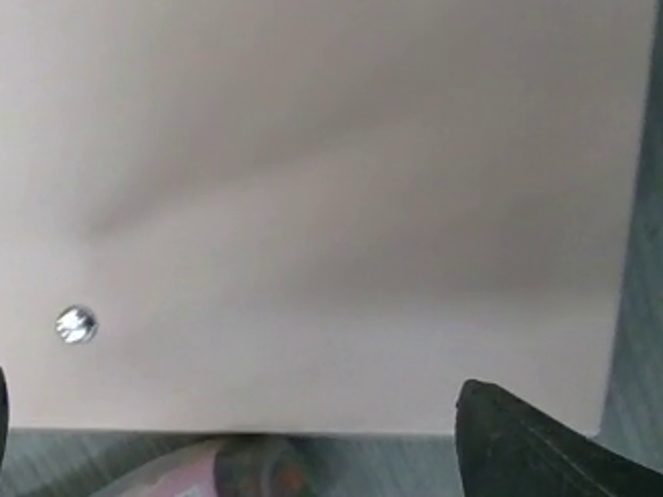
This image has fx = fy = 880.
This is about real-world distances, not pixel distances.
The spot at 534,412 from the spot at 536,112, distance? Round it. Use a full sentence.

In the real scene, the spot at 534,412 and the spot at 536,112 are separated by 6cm, point to point.

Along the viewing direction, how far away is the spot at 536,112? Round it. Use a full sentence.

The z-distance from the camera to the spot at 536,112 is 17cm.

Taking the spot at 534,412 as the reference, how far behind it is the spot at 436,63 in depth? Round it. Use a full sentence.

In this image, the spot at 436,63 is behind the spot at 534,412 by roughly 4cm.

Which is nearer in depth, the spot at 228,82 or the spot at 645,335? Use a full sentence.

In this photo, of the spot at 228,82 and the spot at 645,335, the one closer to the camera is the spot at 228,82.

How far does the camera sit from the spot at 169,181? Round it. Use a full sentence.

The z-distance from the camera to the spot at 169,181 is 17cm.

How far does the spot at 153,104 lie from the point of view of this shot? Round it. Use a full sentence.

The depth of the spot at 153,104 is 17cm.

